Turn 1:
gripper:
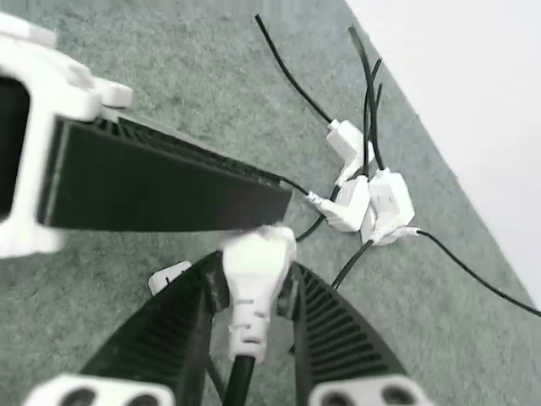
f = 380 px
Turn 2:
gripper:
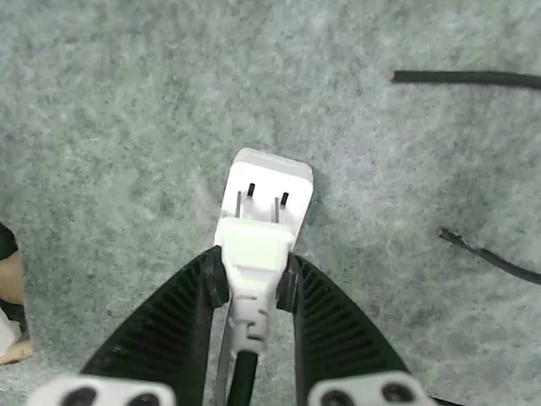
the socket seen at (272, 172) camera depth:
134 mm
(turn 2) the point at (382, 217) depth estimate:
158 mm
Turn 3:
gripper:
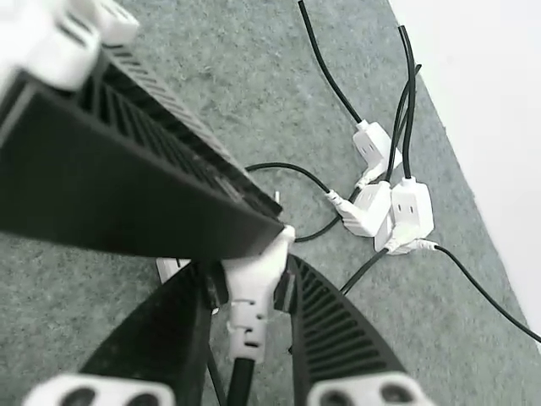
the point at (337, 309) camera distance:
101 mm
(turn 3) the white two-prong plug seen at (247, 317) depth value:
117 mm
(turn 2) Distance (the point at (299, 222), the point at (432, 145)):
57 mm
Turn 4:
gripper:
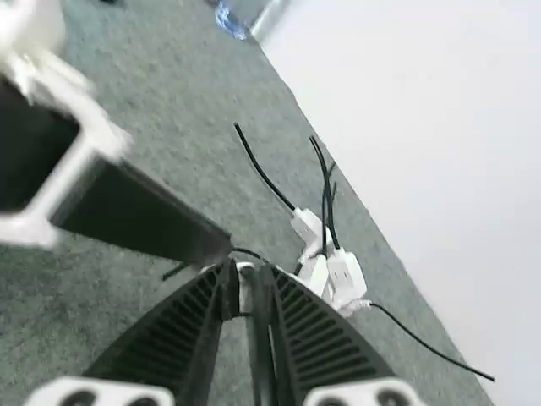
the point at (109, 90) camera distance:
411 mm
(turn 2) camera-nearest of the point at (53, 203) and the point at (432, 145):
The point at (432, 145)
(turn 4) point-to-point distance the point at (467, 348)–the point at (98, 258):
501 mm
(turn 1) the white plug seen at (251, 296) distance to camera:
121 mm
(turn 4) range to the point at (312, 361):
87 mm
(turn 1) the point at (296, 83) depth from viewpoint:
418 mm
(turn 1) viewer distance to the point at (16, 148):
78 mm
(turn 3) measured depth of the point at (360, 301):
353 mm
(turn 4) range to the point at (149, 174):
385 mm
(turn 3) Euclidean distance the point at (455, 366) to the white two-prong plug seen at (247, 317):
367 mm
